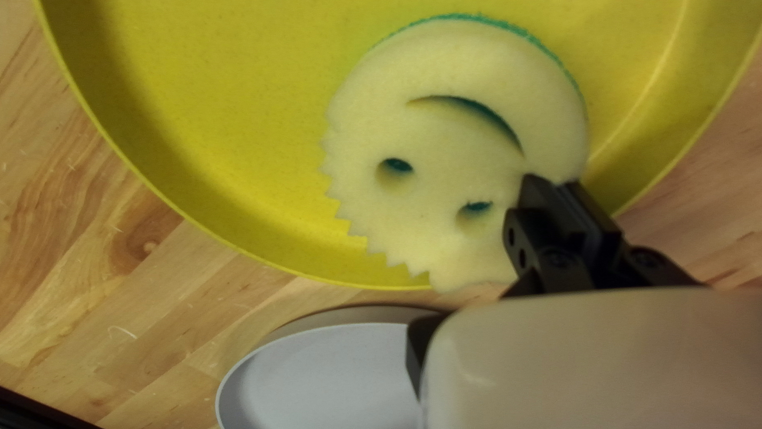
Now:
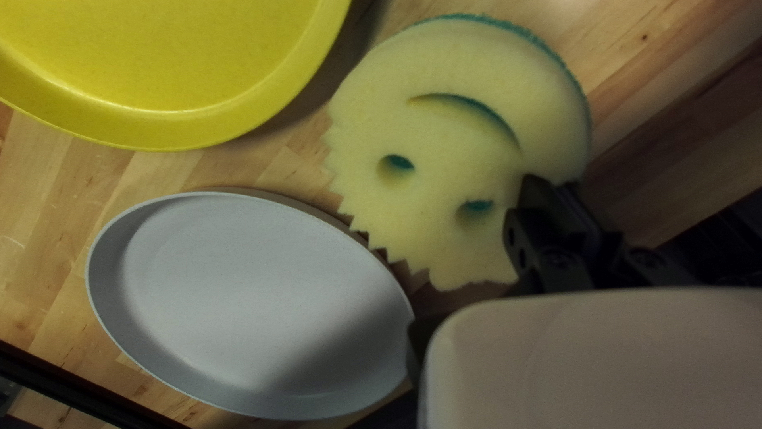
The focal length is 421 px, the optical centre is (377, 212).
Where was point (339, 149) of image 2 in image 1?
moved
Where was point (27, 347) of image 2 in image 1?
[96, 420]
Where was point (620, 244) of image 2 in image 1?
on the gripper
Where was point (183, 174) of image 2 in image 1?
[355, 289]
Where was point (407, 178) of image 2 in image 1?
moved
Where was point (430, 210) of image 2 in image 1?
moved
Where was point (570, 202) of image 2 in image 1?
on the gripper
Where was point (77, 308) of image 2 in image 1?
[174, 391]
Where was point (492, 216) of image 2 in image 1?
moved
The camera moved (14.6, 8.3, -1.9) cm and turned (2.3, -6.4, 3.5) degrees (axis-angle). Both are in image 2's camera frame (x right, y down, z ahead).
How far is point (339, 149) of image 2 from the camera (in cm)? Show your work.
Match in image 1: it moved, so can't triangulate
Depth by eye ~ 15.7 cm
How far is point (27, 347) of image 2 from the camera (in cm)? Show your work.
Match in image 1: (96, 420)
Lens distortion: small
Without the rotation = (96, 420) rotated by (-2.3, 6.4, -3.5) degrees = (167, 442)
Shift in x = 167 - 27 = 140 px
Pixels from centre = 167 - 377 = -210 px
Depth = (focal length * move right - pixels from centre * move ahead) / shift = (421 * 14.6 - (-210) * (-1.9)) / 140 = (6146.6 - 399) / 140 = 5747.6 / 140 = 41.1 cm
